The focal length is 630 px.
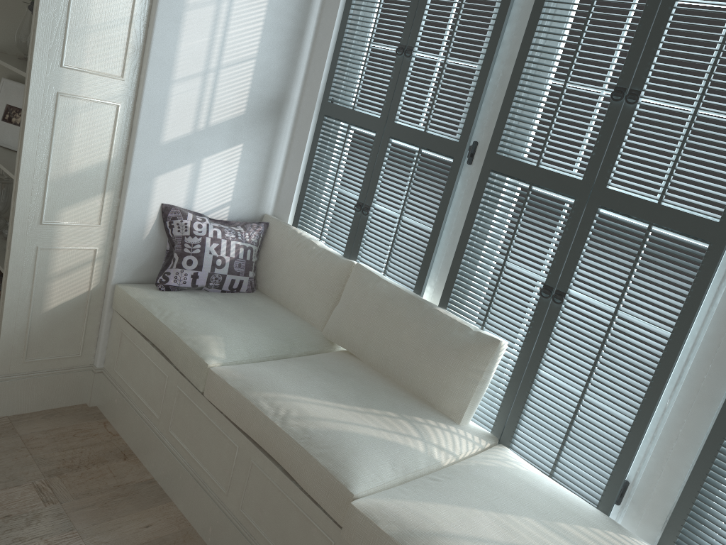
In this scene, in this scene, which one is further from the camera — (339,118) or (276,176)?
(276,176)

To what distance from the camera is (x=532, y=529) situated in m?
1.76

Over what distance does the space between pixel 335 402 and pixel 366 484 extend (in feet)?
1.33

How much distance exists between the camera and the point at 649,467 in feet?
6.50

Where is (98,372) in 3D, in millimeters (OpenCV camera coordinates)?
(-1200, 455, 2849)

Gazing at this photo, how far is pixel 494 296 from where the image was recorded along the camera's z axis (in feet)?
7.53

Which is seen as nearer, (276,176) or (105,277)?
(105,277)

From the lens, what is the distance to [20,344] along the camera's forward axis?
2590 mm

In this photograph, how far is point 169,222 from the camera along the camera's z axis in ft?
9.07

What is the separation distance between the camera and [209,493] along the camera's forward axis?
88.7 inches

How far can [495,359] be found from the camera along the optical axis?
7.34 ft

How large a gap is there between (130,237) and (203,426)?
925mm

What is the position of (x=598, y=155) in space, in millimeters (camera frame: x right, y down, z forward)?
(757, -375, 2019)

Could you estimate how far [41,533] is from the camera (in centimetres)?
212

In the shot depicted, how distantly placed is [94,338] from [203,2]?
1.52m

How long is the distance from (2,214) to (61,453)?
132 centimetres

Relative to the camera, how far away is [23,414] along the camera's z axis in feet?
8.86

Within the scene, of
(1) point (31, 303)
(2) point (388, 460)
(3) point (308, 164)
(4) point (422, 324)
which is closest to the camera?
(2) point (388, 460)

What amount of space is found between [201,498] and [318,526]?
633mm

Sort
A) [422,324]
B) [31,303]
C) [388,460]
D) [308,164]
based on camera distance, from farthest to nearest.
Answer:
[308,164] → [31,303] → [422,324] → [388,460]

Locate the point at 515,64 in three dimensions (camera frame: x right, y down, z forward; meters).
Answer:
(0.54, -0.73, 2.22)

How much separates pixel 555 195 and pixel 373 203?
0.80 m

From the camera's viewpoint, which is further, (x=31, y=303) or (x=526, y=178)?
(x=31, y=303)
